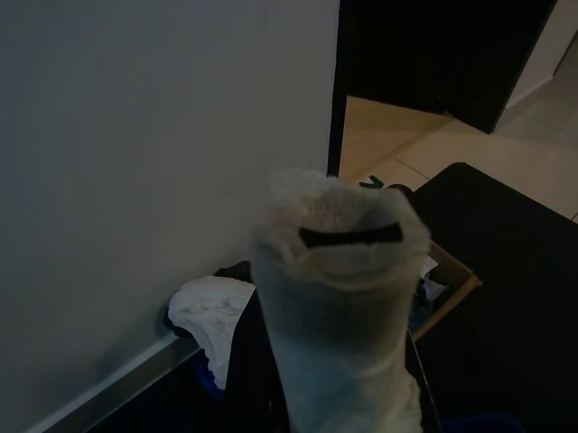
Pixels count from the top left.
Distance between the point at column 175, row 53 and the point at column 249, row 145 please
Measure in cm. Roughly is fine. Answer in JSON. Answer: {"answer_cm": 17}
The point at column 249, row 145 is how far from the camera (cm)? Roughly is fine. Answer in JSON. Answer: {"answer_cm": 50}
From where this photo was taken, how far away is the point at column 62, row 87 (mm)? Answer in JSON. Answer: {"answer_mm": 308}
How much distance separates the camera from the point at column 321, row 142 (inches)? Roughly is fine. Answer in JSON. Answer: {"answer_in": 24}
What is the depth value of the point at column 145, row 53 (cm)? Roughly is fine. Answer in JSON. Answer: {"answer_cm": 34}
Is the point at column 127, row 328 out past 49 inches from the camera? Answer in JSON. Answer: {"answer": false}
